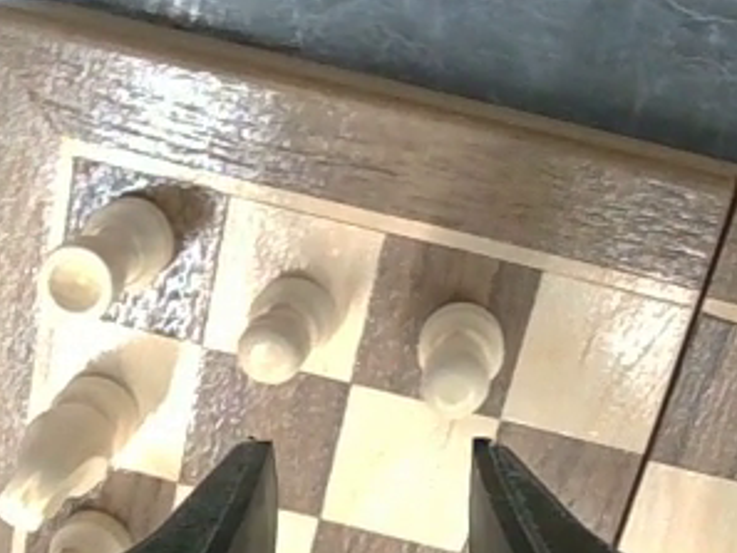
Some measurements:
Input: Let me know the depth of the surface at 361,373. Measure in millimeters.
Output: Approximately 206 mm.
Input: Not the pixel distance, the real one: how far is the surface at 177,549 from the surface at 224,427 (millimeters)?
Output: Around 111 mm.
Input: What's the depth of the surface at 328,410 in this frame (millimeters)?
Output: Depth: 208 mm.
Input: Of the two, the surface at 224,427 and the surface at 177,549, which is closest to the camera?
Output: It looks like the surface at 177,549 is nearer.
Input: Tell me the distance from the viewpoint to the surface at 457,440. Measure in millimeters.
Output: That's 207 mm.
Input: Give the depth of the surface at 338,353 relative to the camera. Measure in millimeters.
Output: Close to 205 mm.
